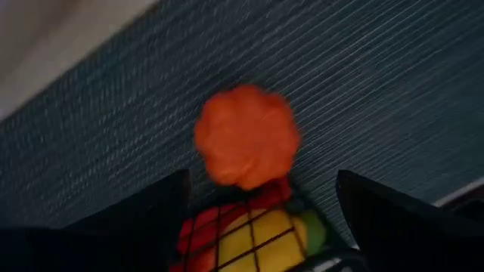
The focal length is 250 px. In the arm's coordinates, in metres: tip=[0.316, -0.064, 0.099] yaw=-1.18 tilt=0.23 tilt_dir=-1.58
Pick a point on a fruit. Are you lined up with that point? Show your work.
Fruit: pixel (246, 136)
Spot straight below the gripper: (240, 130)
Offset right in the picture ≈ 0.003 m
Offset up in the picture ≈ -0.005 m
Picture right, in the arm's axes = (cos(yaw), sin(yaw)) = (cos(-1.18), sin(-1.18)) = (0.381, -0.925)
Picture up, in the arm's axes = (-sin(yaw), cos(yaw)) = (0.925, 0.381)
Move = offset right × picture right + offset up × picture up = 0.003 × (0.381, -0.925) + (-0.005) × (0.925, 0.381) = (-0.003, -0.005) m
New position = tip + move = (0.316, -0.064) + (-0.003, -0.005) = (0.313, -0.069) m
Length of the move = √((-0.003)² + (-0.005)²) = 0.006 m
Lined up (within 0.02 m)? 0.006 < 0.02, so yes
